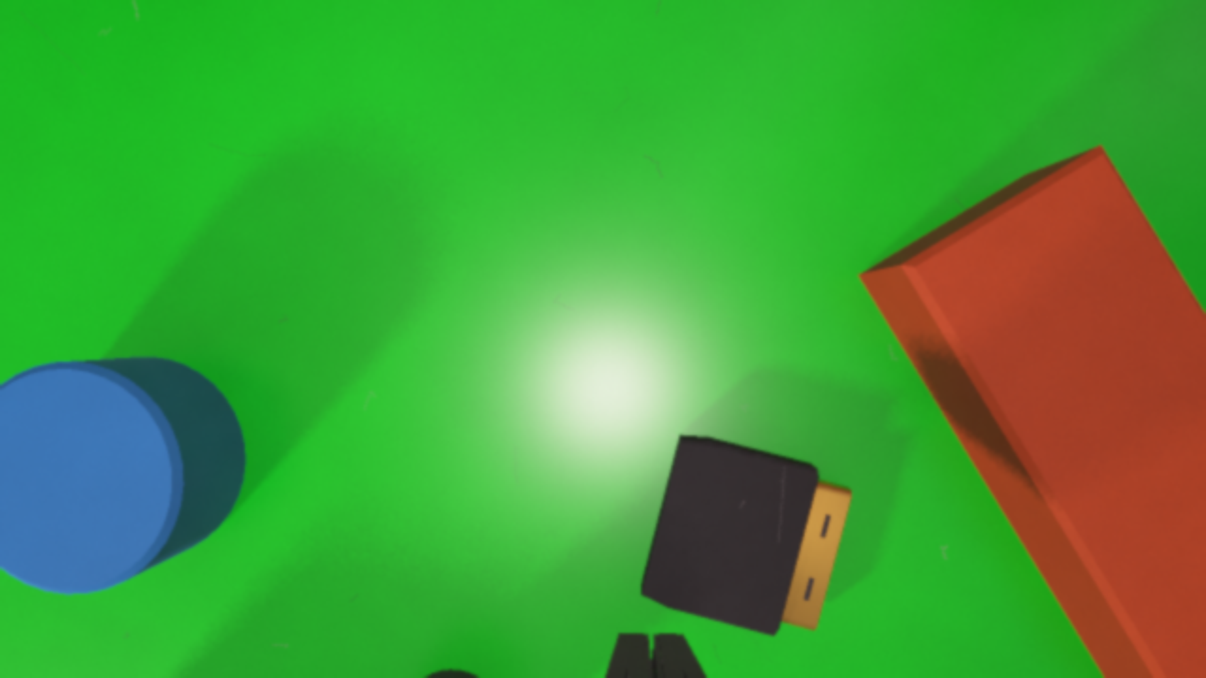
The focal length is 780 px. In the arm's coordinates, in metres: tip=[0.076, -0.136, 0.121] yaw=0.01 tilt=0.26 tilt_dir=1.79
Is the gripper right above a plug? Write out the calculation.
Plug: at (745, 537)
Spot straight below the gripper: (647, 601)
Gap right in the picture ~ 0.020 m
Gap up in the picture ~ 0.017 m
Picture right, in the arm's axes = (cos(yaw), sin(yaw)) = (cos(0.01), sin(0.01)) = (1.000, 0.010)
Picture up, in the arm's axes = (-sin(yaw), cos(yaw)) = (-0.010, 1.000)
Move = gap right * picture right + gap up * picture up = 0.020 * (1.000, 0.010) + 0.017 * (-0.010, 1.000) = (0.020, 0.017) m
Goal = tip + move = (0.076, -0.136) + (0.020, 0.017) = (0.096, -0.119) m
Distance to move = sqrt(0.020**2 + 0.017**2) = 0.026 m
Lined up (within 0.02 m)? 0.026 >= 0.02, so no
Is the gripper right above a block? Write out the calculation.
Block: at (1075, 398)
Spot straight below the gripper: (647, 601)
Gap right in the picture ~ 0.073 m
Gap up in the picture ~ 0.048 m
Picture right, in the arm's axes = (cos(yaw), sin(yaw)) = (cos(0.01), sin(0.01)) = (1.000, 0.010)
Picture up, in the arm's axes = (-sin(yaw), cos(yaw)) = (-0.010, 1.000)
Move = gap right * picture right + gap up * picture up = 0.073 * (1.000, 0.010) + 0.048 * (-0.010, 1.000) = (0.073, 0.049) m
Goal = tip + move = (0.076, -0.136) + (0.073, 0.049) = (0.149, -0.087) m
Distance to move = sqrt(0.073**2 + 0.049**2) = 0.088 m
Lined up (within 0.02 m)? 0.088 >= 0.02, so no
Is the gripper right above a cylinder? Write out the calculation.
Cylinder: at (112, 469)
Spot straight below the gripper: (647, 601)
Gap right in the picture ~ -0.102 m
Gap up in the picture ~ 0.032 m
Picture right, in the arm's axes = (cos(yaw), sin(yaw)) = (cos(0.01), sin(0.01)) = (1.000, 0.010)
Picture up, in the arm's axes = (-sin(yaw), cos(yaw)) = (-0.010, 1.000)
Move = gap right * picture right + gap up * picture up = -0.102 * (1.000, 0.010) + 0.032 * (-0.010, 1.000) = (-0.102, 0.031) m
Goal = tip + move = (0.076, -0.136) + (-0.102, 0.031) = (-0.026, -0.105) m
Distance to move = sqrt((-0.102)**2 + 0.031**2) = 0.107 m
Lined up (within 0.02 m)? 0.107 >= 0.02, so no
